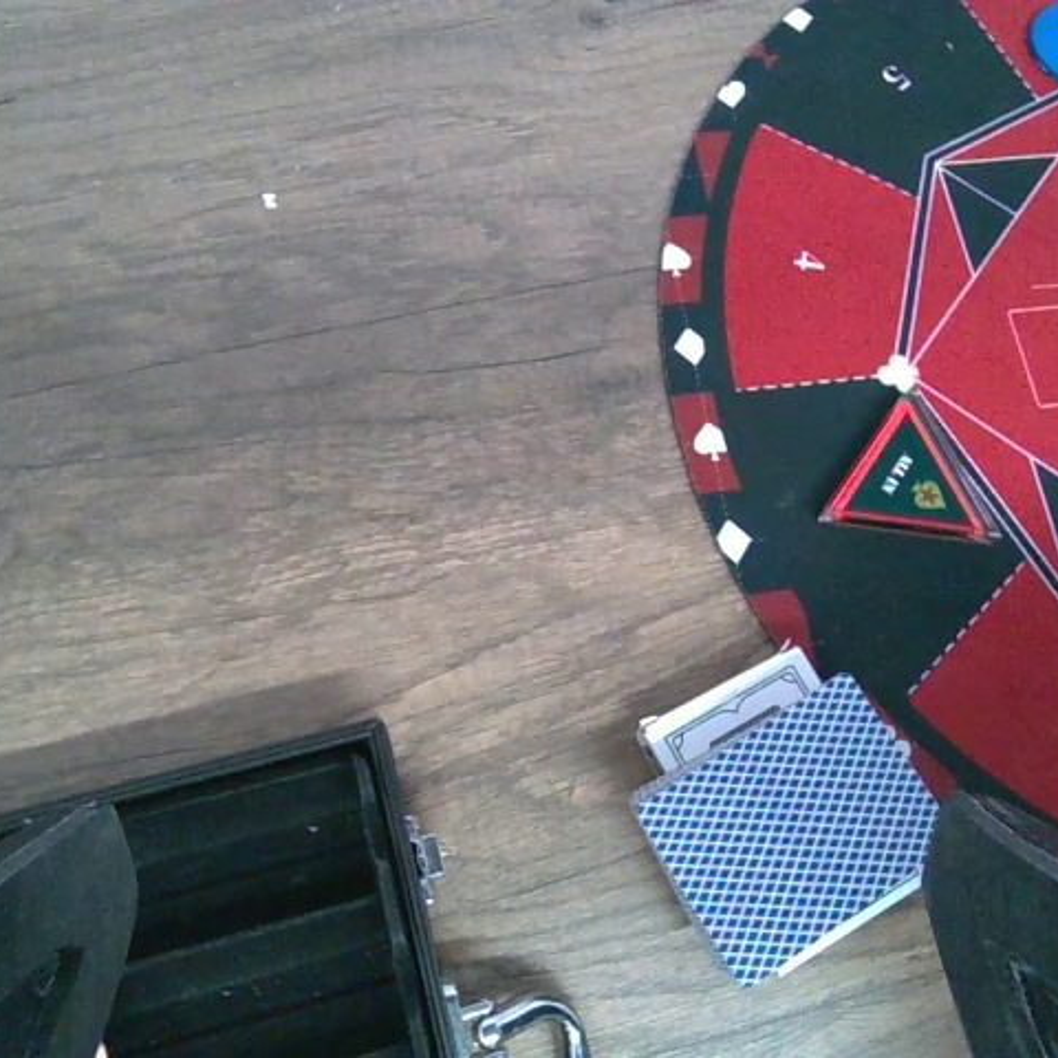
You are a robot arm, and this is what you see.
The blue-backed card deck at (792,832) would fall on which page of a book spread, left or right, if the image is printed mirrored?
left
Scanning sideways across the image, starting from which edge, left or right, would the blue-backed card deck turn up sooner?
right
